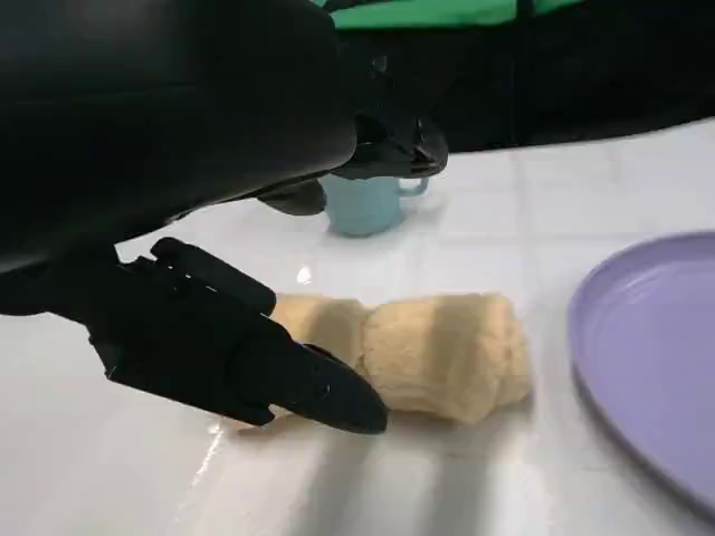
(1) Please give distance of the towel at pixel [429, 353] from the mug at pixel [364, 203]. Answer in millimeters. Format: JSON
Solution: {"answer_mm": 189}
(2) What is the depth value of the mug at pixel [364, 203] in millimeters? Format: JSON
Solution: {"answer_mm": 374}
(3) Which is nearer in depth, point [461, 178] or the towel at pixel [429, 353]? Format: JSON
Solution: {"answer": "towel at pixel [429, 353]"}
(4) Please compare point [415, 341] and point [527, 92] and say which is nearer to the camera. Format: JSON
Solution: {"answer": "point [415, 341]"}
